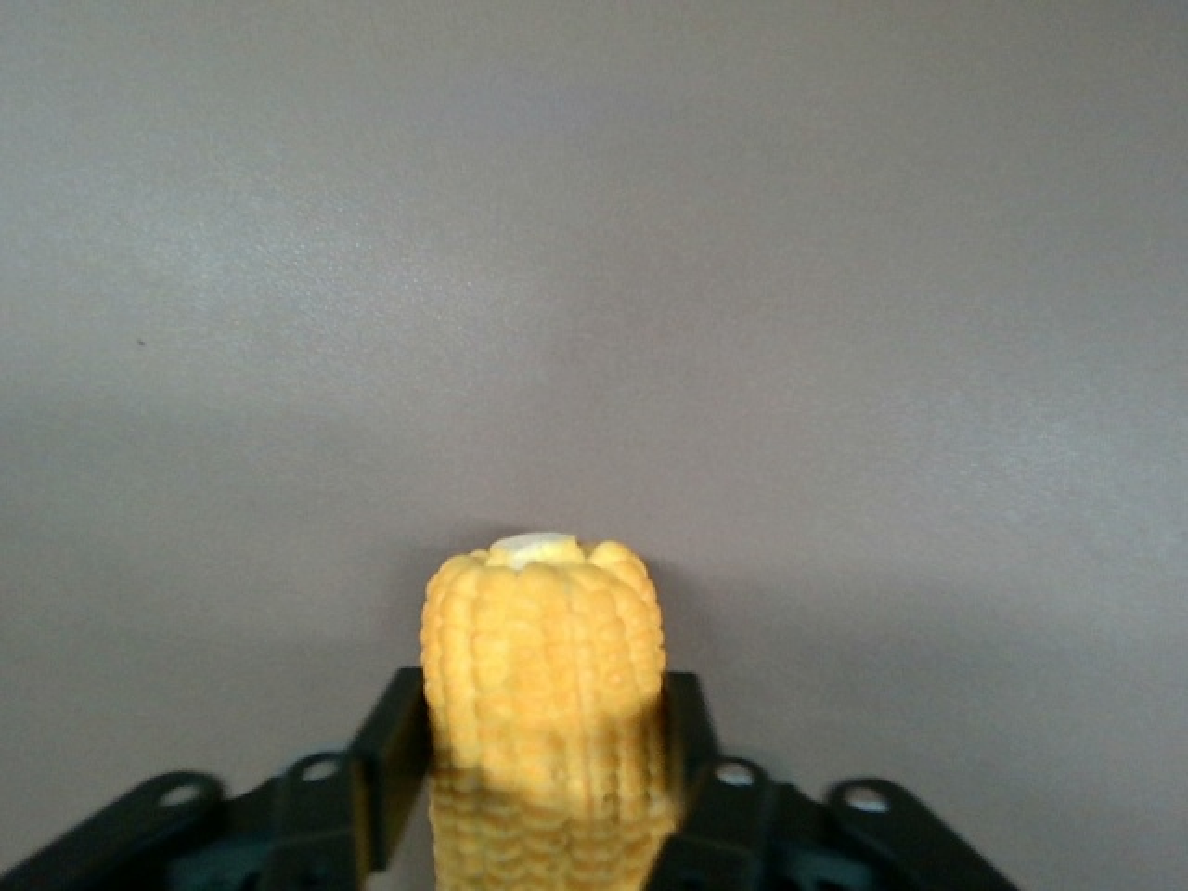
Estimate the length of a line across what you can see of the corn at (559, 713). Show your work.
Physical span ≈ 4.6 cm
Edges: (431, 721), (659, 707)
Span in the image = √((659 - 431)² + (721 - 707)²) = 228 px
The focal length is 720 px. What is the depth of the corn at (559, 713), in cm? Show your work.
Depth = focal length × physical span / span in the image = 720 × 4.6 / 228 = 14.5 cm
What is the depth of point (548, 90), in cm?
17.2
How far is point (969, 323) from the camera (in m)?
0.17
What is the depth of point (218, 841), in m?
0.10
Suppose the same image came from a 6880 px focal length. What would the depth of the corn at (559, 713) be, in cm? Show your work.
Depth = focal length × physical span / span in the image = 6880 × 4.6 / 228 = 138.8 cm
